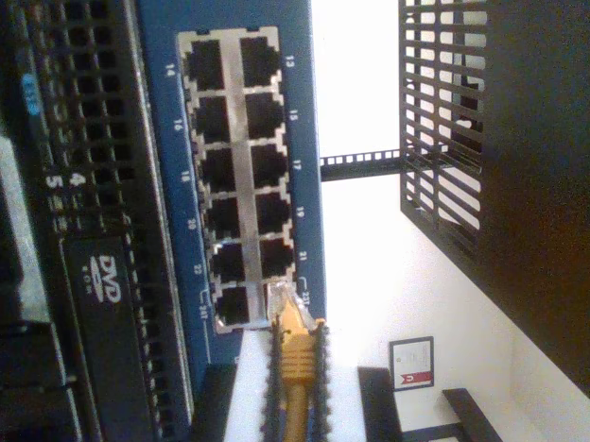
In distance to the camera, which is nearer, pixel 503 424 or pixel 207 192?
pixel 207 192

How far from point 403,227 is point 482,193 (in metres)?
2.508

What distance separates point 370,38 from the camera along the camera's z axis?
130.7cm

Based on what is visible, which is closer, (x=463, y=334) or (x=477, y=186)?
(x=477, y=186)

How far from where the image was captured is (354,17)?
126.7cm

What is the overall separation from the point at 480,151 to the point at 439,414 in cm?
359.9

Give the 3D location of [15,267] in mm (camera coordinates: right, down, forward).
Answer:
(-70, 12, 146)

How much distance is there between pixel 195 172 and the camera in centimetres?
16.0

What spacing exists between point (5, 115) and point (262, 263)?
77 mm

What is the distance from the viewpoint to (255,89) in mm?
155

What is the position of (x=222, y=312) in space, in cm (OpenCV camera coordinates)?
(-2.2, 2.8, 17.5)

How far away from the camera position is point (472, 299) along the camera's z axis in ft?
11.050

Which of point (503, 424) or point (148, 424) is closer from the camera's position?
point (148, 424)

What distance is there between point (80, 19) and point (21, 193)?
0.144ft

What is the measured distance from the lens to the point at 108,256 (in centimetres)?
15.2

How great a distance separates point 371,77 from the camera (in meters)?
1.346

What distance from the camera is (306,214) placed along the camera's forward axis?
0.169 m

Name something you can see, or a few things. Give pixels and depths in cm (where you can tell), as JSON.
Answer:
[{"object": "DVD label", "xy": [109, 277], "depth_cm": 15.3}, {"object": "cable", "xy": [294, 358]}, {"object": "blue switch", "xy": [297, 136], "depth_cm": 16.2}, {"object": "clear plug", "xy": [281, 301]}, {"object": "block", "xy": [233, 174], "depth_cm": 16.2}]
